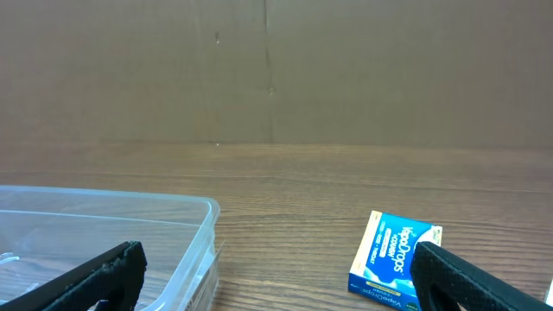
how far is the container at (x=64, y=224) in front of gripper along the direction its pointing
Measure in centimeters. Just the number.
19.2
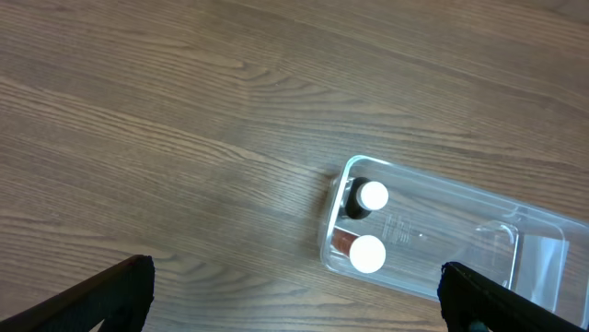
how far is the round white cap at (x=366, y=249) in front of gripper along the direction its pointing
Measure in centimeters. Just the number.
14.7
